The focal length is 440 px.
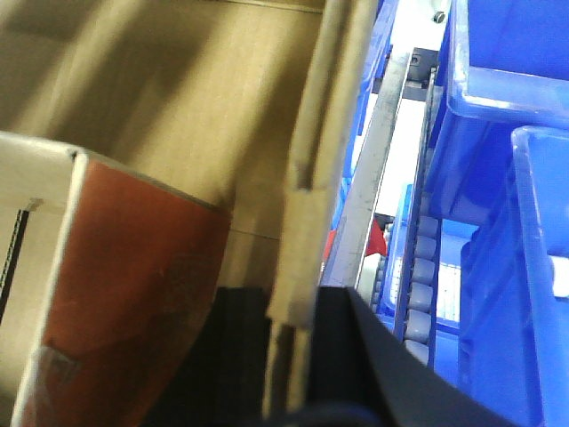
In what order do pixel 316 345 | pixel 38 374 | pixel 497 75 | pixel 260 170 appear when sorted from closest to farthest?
pixel 316 345 < pixel 38 374 < pixel 260 170 < pixel 497 75

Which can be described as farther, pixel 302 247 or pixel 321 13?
pixel 321 13

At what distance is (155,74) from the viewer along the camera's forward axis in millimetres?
296

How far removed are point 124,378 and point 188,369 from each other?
0.107 metres

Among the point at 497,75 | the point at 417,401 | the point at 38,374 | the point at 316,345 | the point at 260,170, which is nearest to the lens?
the point at 417,401

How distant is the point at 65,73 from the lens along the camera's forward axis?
304mm

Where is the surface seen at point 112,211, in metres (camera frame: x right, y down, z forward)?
(-0.056, 0.004, 0.146)

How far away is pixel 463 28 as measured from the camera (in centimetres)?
48.0

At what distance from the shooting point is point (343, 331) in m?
0.093

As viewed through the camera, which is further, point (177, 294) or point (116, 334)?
point (177, 294)

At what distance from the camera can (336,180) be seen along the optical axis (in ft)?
0.324

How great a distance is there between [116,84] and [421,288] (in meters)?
0.381

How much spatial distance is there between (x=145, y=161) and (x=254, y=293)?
0.201 m

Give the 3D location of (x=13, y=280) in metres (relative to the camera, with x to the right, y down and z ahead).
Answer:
(-0.161, 0.050, 0.264)

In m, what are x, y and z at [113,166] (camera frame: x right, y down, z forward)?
(-0.054, -0.010, 0.140)

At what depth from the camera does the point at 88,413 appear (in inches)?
6.09

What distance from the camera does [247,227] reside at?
267 millimetres

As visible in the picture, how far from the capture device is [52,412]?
0.441 feet

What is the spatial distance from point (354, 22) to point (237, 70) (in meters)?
0.197

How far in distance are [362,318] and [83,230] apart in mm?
90

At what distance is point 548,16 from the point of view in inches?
25.79

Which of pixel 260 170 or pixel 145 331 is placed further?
pixel 260 170

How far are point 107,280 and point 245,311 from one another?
2.95 inches
